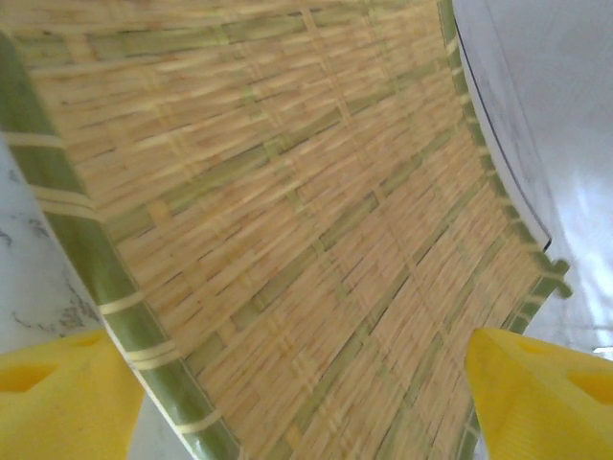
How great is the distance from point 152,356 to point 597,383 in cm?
9.6

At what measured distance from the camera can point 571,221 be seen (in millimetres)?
350

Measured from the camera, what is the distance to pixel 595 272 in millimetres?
361

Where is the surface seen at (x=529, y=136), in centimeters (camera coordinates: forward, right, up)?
(32.6, 19.7, 8.1)

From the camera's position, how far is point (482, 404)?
0.289 ft

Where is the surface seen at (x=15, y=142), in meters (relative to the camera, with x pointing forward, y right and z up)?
(0.084, -0.066, 0.020)

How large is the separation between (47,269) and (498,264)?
0.677 feet

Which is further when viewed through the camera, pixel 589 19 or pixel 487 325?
pixel 589 19

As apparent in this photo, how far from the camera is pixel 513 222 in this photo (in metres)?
0.22

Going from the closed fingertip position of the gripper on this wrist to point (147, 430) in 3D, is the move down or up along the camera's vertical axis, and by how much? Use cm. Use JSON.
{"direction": "down", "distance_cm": 2.5}

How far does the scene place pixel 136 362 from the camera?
89 millimetres

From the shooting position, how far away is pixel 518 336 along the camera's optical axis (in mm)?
85

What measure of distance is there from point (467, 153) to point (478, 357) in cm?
14.5

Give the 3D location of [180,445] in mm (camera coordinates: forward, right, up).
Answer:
(105, -35, -61)

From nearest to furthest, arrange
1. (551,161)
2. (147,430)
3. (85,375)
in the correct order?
(85,375), (147,430), (551,161)

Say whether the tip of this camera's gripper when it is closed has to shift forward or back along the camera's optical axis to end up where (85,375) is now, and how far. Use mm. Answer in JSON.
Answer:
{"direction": "back", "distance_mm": 25}

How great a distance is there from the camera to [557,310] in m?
0.32

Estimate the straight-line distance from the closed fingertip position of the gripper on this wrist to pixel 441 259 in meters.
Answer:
0.11

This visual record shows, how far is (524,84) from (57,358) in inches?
14.39

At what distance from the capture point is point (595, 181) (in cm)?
31.9

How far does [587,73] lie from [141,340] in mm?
352

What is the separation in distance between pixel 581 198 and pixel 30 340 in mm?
402

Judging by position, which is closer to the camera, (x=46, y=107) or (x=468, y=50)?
(x=46, y=107)

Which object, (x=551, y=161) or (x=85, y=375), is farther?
(x=551, y=161)

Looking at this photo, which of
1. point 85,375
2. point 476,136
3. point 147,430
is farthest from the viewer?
point 476,136

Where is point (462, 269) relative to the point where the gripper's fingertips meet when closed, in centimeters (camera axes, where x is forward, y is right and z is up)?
(9.2, 7.8, 0.9)

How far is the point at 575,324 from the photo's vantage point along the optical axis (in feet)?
1.14
